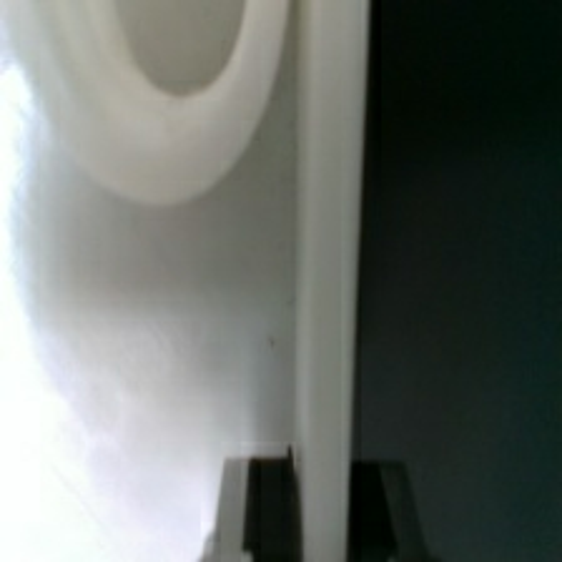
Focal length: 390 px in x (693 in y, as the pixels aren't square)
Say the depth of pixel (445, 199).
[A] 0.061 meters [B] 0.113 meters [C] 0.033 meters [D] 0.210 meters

[B] 0.113 meters

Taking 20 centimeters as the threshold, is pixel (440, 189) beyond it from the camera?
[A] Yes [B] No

[B] No

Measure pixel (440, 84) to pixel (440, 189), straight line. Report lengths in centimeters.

1.6 centimeters

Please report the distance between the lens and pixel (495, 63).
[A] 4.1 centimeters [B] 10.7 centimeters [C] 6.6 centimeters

[B] 10.7 centimeters

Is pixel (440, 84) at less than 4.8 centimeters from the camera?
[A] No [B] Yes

[A] No

